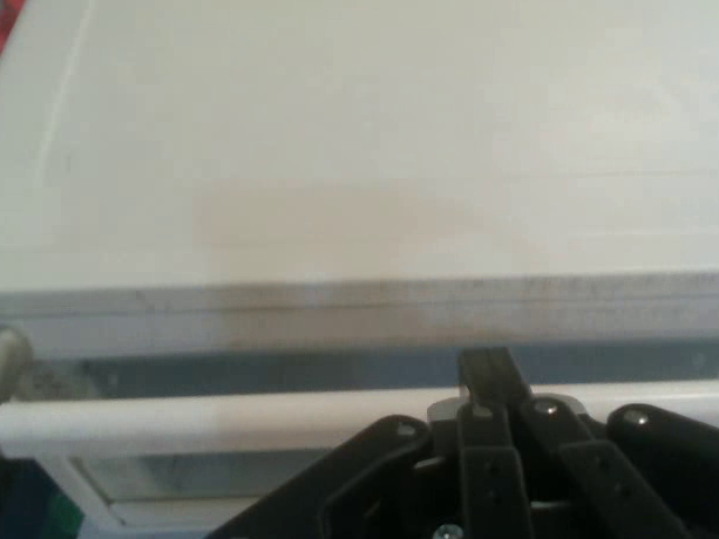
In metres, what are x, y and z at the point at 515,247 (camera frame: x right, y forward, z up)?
(0.065, 0.296, 0.009)

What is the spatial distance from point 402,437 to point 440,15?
1.019 ft

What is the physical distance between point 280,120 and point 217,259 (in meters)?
0.09

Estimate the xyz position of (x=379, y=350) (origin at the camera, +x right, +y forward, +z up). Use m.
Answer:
(0.009, 0.327, -0.038)

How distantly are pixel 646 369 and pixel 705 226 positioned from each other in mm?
78

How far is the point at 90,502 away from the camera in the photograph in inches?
16.88

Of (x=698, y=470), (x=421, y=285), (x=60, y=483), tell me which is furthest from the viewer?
(x=60, y=483)

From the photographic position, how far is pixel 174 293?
0.29 metres

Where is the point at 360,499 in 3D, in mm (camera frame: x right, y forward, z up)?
(0, 118, -38)

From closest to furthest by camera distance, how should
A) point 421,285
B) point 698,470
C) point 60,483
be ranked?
point 698,470 < point 421,285 < point 60,483

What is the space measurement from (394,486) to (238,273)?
0.18m

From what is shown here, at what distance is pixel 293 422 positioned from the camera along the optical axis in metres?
0.27

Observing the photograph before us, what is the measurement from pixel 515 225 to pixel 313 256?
8.7 centimetres

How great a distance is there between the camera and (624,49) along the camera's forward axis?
365mm

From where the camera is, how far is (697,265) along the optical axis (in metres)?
0.29

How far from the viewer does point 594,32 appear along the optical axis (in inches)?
14.72

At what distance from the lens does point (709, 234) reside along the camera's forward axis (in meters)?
0.30

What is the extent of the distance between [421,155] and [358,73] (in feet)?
0.21

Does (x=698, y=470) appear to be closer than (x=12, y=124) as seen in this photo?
Yes

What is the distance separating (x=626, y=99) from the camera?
1.129 ft

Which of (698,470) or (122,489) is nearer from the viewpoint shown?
(698,470)

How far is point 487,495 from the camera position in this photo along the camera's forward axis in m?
0.11
